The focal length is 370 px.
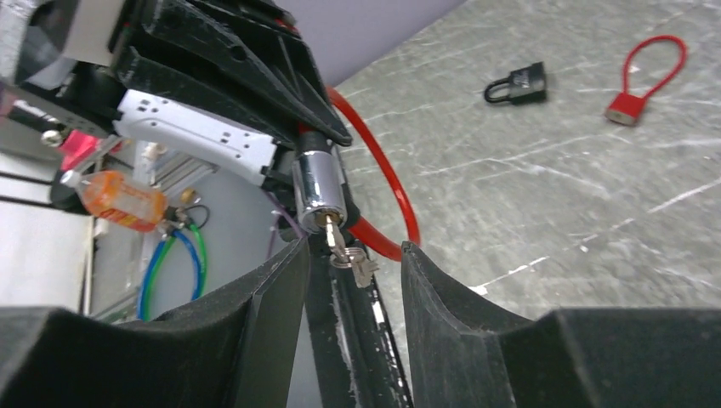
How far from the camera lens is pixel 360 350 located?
0.496 meters

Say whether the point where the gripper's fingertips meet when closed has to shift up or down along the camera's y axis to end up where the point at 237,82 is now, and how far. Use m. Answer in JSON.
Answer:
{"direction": "up", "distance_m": 0.087}

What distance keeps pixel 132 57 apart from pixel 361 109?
0.544 m

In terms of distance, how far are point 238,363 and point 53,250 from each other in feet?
10.916

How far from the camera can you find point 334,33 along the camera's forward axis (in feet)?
2.331

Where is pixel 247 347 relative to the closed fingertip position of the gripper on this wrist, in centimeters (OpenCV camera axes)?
(-1.8, 1.0, -7.6)

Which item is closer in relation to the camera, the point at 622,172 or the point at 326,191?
the point at 326,191

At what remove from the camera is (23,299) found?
224.4cm

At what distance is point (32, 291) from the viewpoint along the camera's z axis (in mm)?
2314

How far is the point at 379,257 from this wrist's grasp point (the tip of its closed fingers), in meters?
0.403

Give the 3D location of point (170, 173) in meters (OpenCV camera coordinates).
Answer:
(-0.512, -0.074, 0.954)

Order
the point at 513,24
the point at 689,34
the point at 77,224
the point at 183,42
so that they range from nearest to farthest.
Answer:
the point at 183,42 < the point at 689,34 < the point at 513,24 < the point at 77,224

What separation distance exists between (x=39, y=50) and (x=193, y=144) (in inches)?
13.46

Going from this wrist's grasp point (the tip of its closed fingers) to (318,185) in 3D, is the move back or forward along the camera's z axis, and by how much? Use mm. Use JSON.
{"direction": "forward", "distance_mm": 38}

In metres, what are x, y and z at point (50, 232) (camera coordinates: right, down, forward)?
(-2.260, 0.215, 2.603)

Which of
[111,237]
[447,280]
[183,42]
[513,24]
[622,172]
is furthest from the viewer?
[111,237]

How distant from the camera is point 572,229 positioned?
0.435 meters

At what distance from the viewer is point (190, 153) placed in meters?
0.511

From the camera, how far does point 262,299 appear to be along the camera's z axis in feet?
0.280

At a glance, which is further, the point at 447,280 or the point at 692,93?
the point at 692,93

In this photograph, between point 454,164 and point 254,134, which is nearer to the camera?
point 254,134

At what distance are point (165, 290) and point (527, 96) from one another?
758mm

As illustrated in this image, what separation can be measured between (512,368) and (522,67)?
24.30 inches

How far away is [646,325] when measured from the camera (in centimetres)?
3.3

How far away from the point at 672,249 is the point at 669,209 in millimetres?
46

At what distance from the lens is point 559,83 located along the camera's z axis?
1.729 ft

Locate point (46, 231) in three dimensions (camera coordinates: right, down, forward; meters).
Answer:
(-2.272, 0.208, 2.583)
